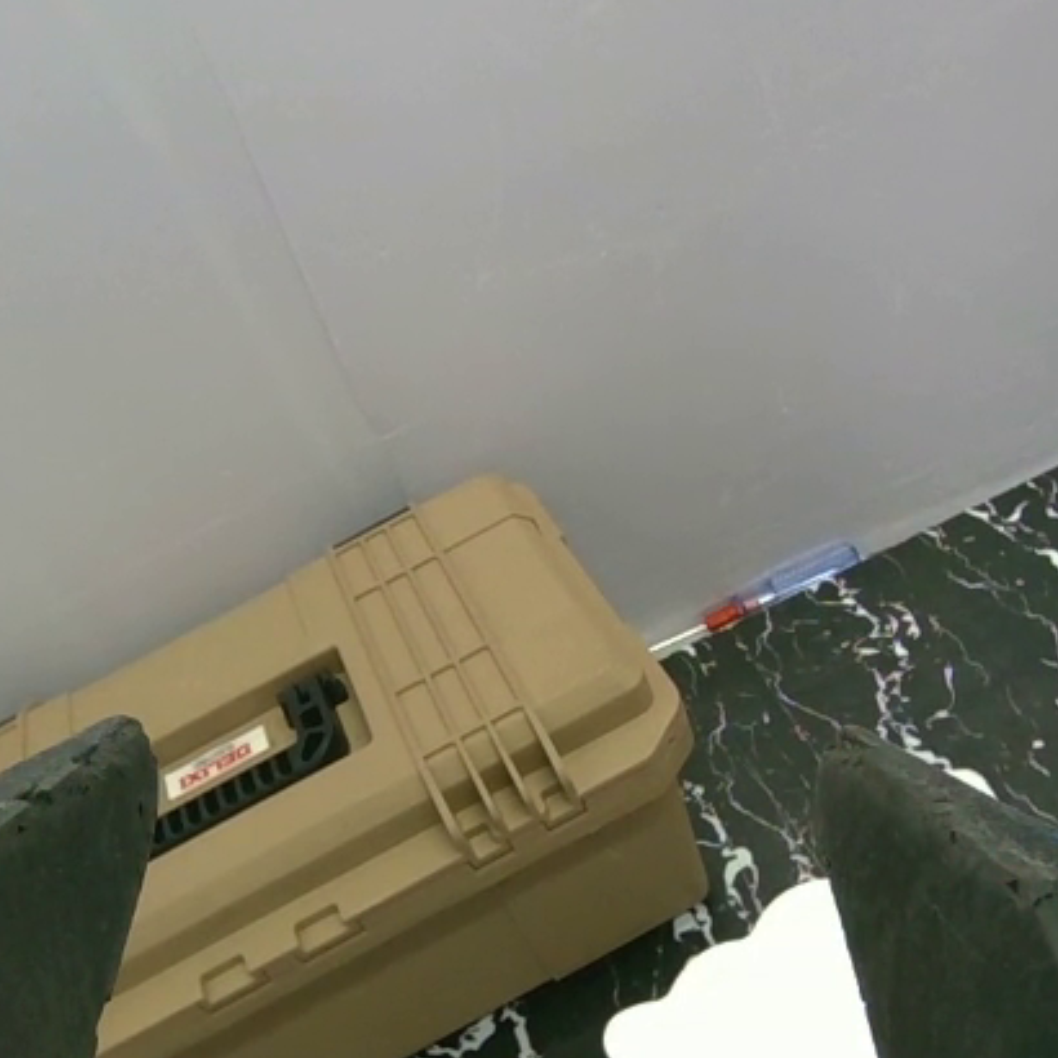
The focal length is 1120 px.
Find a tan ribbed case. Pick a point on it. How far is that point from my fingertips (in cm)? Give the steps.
Where the fingertips would meet: at (483, 740), depth: about 14.9 cm
Tan ribbed case: at (409, 752), depth: about 52.1 cm
Forward = object depth - fingertip depth = 52.1 - 14.9 = 37.2 cm
Right of the fingertips: about -4.0 cm
Down from the fingertips: about 5.0 cm
Total distance = sqrt(forward^2 + right^2 + down^2) = sqrt(37.2^2 + (-4.0)^2 + 5.0^2) = 37.7 cm
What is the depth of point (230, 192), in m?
0.585
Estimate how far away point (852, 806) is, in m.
0.136
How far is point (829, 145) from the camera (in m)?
0.652
